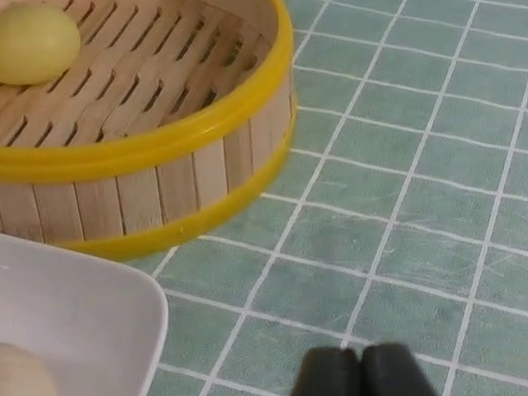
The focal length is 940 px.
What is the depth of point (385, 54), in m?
0.613
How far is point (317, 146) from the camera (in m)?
0.536
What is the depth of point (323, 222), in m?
0.486
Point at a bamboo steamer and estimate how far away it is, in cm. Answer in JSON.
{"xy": [102, 162], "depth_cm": 42.4}
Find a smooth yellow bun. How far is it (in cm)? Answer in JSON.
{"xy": [28, 42], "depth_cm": 51.5}
